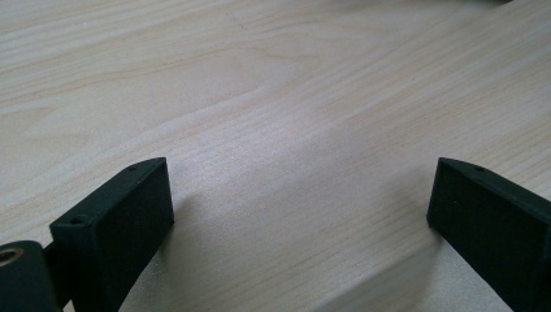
the depth at the point at <148, 221>, in millimeters?
82
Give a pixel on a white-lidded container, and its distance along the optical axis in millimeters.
No white-lidded container visible
Would you say the point at <369, 220> sits under 80 millimetres away from the camera? True or false?
False
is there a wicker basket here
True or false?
False
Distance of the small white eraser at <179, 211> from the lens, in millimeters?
Not visible
